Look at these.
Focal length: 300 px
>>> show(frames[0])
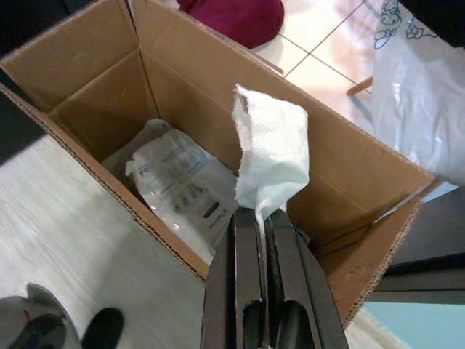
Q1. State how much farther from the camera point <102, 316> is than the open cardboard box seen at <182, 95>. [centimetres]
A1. The additional distance from the camera to point <102, 316>, beyond the open cardboard box seen at <182, 95>, is 10.6 cm.

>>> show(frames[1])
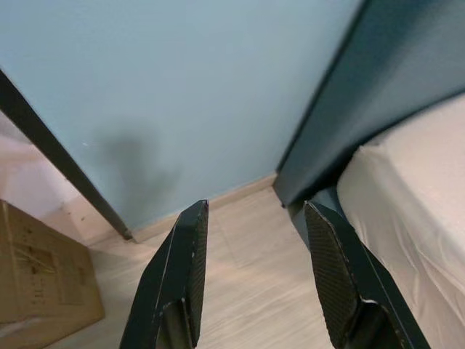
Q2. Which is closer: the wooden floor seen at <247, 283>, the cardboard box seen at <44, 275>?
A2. The wooden floor seen at <247, 283> and the cardboard box seen at <44, 275> differ in depth, and the closer of them is the cardboard box.

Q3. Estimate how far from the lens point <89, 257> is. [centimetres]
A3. From the lens, point <89, 257> is about 75.4 cm away.

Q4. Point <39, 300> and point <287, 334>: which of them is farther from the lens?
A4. Looking at point <39, 300> and point <287, 334>, the one further back is point <287, 334>.

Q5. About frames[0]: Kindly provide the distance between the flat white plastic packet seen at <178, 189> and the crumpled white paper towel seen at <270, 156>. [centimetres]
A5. The straight-line distance between the flat white plastic packet seen at <178, 189> and the crumpled white paper towel seen at <270, 156> is 41.7 cm.

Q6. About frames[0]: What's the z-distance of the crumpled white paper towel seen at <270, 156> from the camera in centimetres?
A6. The picture puts the crumpled white paper towel seen at <270, 156> at a depth of 8.7 cm.

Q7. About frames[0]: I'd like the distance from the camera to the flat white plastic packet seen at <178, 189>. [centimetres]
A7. The flat white plastic packet seen at <178, 189> is at a depth of 49.1 cm.

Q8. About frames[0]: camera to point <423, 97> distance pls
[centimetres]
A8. Point <423, 97> appears at a camera distance of 49.7 cm.

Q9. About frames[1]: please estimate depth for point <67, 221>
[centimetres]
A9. The range from the camera to point <67, 221> is 79.3 cm.

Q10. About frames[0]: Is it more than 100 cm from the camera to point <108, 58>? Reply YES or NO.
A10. NO

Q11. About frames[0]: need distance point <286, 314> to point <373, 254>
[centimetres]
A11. As the crow flies, point <286, 314> to point <373, 254> is 23.7 cm.

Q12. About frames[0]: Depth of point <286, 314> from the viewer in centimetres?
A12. The z-distance from the camera to point <286, 314> is 6.7 cm.

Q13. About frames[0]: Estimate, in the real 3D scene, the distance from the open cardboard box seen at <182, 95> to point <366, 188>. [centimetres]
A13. Measured point to point, the open cardboard box seen at <182, 95> and point <366, 188> are 29.7 cm apart.

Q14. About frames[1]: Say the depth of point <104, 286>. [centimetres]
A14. Along the camera's viewing axis, point <104, 286> is 73.6 cm out.

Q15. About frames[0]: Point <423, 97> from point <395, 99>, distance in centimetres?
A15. From point <423, 97> to point <395, 99> it is 5.1 cm.

